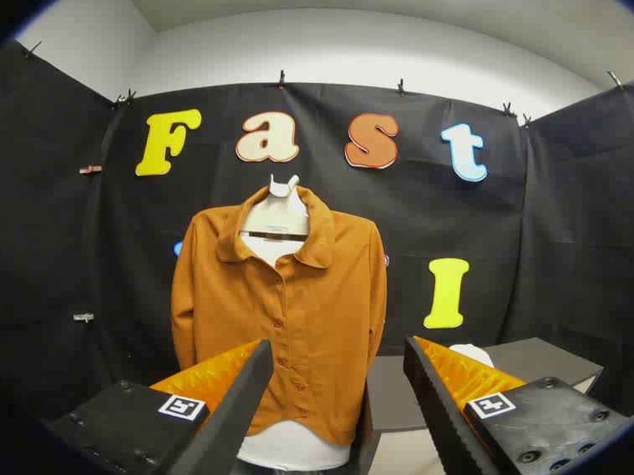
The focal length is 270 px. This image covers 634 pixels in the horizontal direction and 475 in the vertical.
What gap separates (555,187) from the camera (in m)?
0.82

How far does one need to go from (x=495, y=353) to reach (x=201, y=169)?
1129mm

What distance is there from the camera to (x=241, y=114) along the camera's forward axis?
94.6 cm

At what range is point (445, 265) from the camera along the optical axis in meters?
0.93

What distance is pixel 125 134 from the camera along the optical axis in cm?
91.1

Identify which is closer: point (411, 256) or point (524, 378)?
point (524, 378)

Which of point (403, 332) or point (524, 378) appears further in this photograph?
point (403, 332)

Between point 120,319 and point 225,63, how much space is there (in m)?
1.36

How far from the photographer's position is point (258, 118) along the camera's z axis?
3.096 feet

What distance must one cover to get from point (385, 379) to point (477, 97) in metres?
1.39

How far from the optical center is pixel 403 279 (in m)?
0.93

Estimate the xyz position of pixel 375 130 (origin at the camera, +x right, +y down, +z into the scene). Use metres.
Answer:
(0.215, -0.465, 0.946)

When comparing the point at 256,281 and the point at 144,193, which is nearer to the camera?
the point at 256,281

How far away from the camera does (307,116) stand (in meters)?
0.95

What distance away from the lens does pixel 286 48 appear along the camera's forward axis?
39.53 inches

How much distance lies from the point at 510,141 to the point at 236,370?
137.2cm

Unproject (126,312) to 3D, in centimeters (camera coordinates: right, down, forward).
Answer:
(-74.6, 33.7, 83.4)
